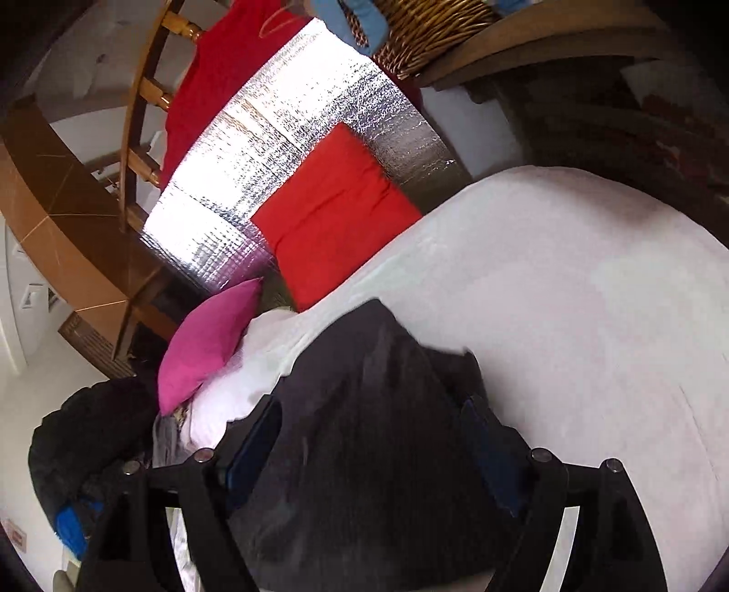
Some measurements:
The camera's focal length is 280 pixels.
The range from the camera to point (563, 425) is 16.6cm.
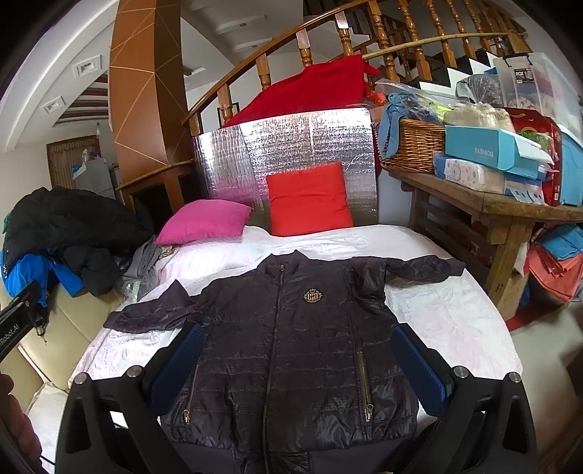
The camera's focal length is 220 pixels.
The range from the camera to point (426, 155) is 67.3cm.
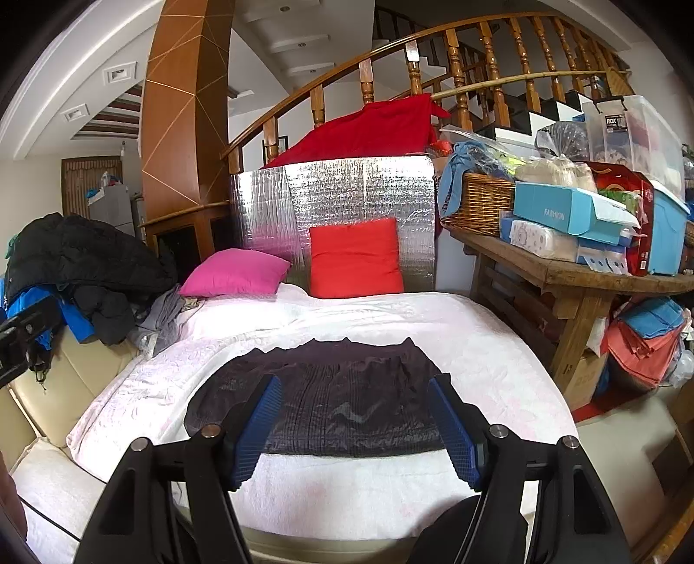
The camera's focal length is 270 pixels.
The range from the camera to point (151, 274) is 77.7cm.
